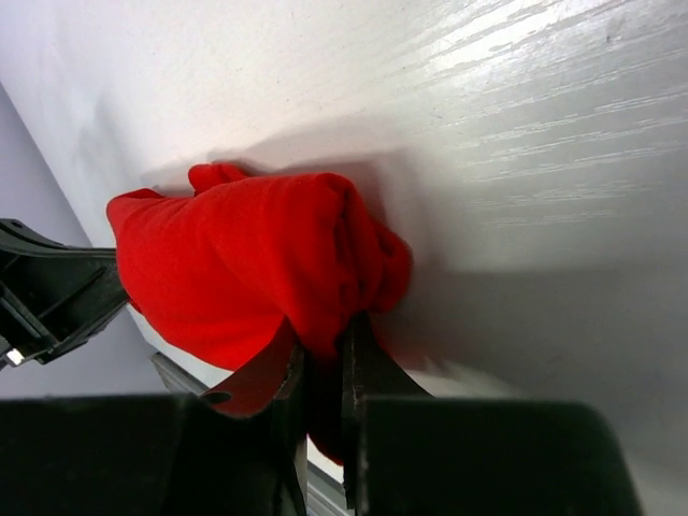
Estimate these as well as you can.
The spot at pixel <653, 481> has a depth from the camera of 0.029m.
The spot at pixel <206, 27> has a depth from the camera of 0.146m.
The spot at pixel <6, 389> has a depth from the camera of 0.641m.
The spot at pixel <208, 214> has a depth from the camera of 0.139m.
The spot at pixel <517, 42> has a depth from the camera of 0.077m.
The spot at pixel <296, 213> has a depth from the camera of 0.113m.
